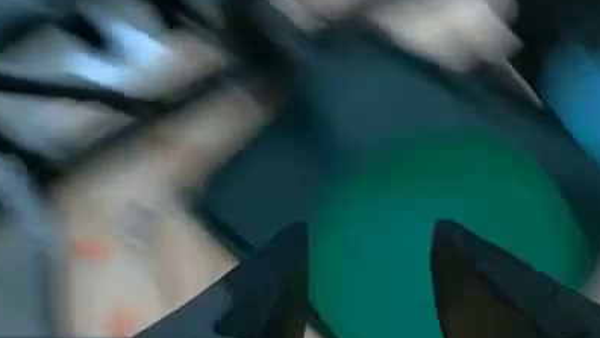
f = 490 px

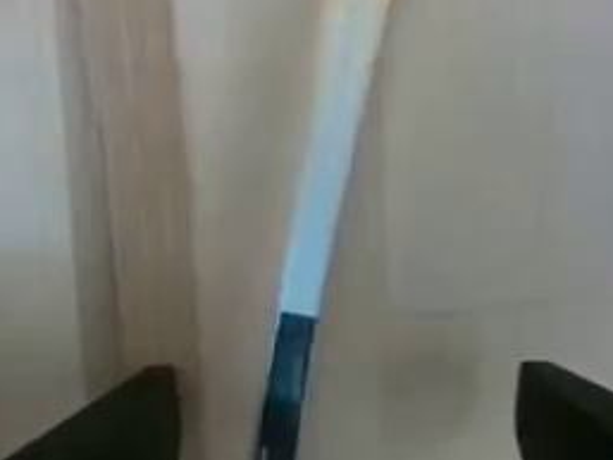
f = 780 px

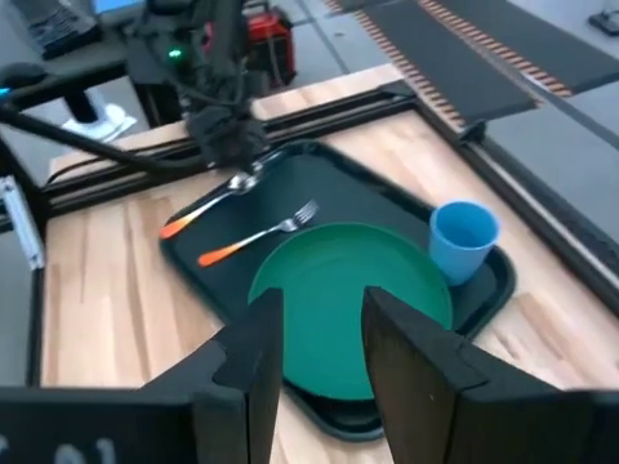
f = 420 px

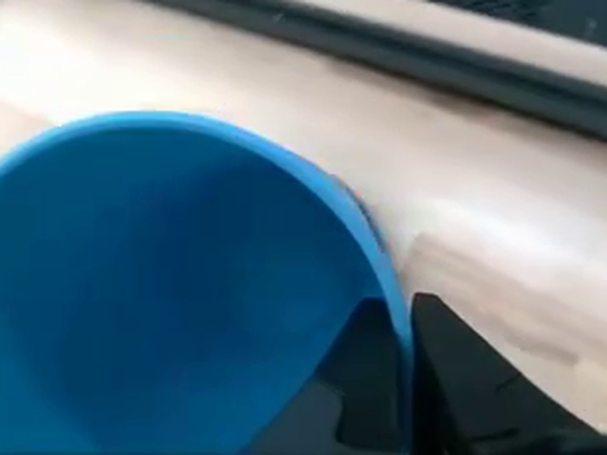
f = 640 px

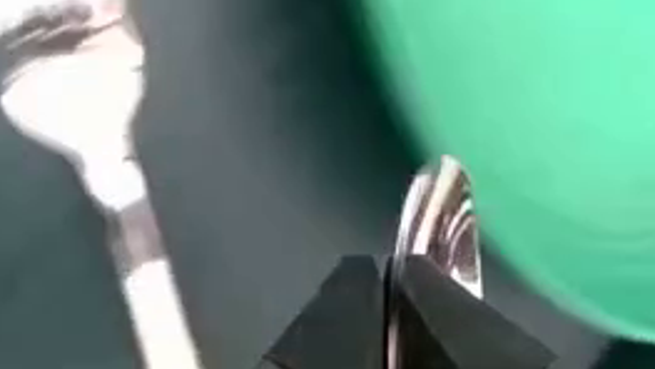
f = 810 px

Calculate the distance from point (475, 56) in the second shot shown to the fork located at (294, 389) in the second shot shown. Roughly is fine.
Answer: 53 mm
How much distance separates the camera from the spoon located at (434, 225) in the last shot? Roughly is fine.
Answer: 118 mm
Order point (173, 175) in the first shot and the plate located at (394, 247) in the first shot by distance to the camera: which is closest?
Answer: the plate located at (394, 247) in the first shot
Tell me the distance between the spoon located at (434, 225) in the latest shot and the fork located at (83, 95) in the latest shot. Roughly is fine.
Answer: 96 mm
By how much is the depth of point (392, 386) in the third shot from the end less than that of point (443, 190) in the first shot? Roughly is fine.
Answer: 453 mm
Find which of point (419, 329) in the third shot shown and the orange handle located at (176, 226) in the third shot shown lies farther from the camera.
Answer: the orange handle located at (176, 226) in the third shot shown
